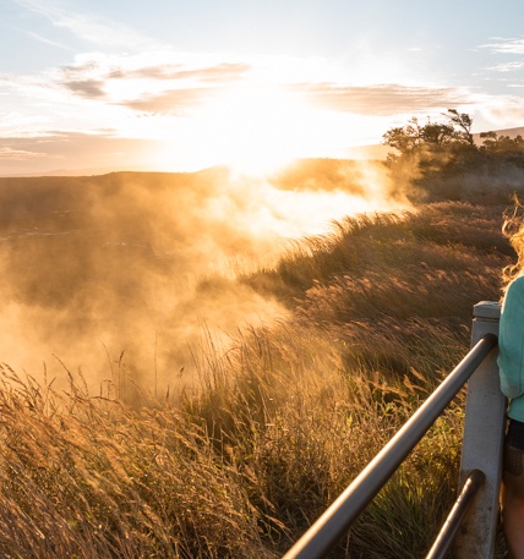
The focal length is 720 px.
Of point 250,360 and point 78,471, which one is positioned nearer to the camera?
point 78,471

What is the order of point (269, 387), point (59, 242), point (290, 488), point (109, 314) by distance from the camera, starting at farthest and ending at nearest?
1. point (59, 242)
2. point (109, 314)
3. point (269, 387)
4. point (290, 488)

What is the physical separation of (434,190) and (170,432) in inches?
1276

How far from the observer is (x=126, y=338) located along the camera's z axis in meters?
11.8

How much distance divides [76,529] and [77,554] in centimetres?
31

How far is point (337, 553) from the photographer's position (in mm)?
3990

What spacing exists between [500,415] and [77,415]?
274cm

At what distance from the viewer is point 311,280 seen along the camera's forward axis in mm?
13501

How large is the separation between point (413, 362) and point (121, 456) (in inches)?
155

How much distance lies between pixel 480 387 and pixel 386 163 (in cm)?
4239

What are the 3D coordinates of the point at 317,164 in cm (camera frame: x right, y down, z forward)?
(428, -876, 5509)

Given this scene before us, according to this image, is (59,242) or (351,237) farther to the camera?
(59,242)

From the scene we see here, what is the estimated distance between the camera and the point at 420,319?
878 cm

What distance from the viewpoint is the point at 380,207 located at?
928 inches

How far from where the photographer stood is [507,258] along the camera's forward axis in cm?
1360

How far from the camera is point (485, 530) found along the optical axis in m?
3.25

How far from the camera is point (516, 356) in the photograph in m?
2.90

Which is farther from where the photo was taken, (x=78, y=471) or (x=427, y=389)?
(x=427, y=389)

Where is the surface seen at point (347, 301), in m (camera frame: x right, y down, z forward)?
(1.22, 0.32, 10.26)

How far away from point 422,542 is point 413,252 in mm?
10546

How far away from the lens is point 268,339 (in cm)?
679

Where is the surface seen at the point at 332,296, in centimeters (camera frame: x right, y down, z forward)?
(102, 25, 1038)

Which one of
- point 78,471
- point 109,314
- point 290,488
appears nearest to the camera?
point 78,471
